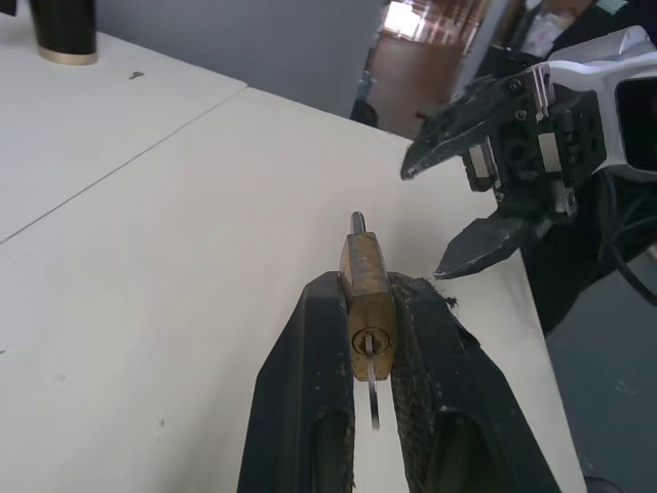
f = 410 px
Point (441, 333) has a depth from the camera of 72 mm.
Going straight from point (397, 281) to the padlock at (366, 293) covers 10 mm.
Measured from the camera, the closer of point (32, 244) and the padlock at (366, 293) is the padlock at (366, 293).
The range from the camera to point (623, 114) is 187 mm.
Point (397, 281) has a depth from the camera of 93 mm.
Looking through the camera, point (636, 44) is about 210 mm away.
